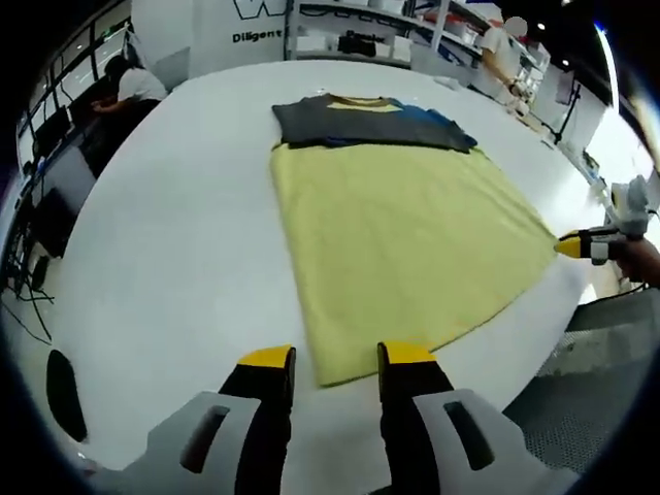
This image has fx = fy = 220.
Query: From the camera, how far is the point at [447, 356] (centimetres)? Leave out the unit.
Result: 12.6
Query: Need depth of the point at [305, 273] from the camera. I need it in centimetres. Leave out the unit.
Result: 15.3
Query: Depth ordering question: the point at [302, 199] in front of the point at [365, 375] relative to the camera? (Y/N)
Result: N
